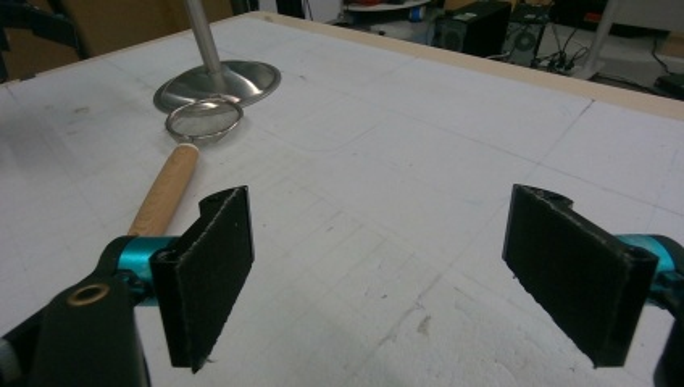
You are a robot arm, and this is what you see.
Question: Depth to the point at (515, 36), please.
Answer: 1464 mm

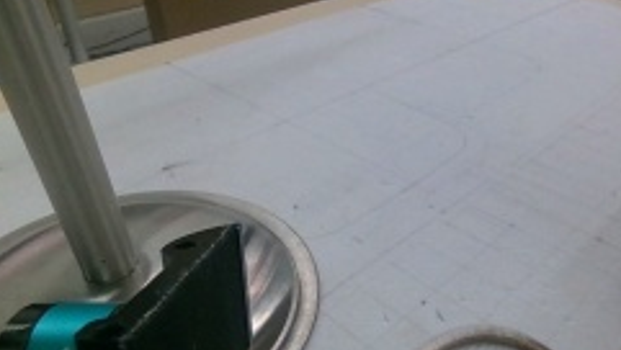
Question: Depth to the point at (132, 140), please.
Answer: 338 mm

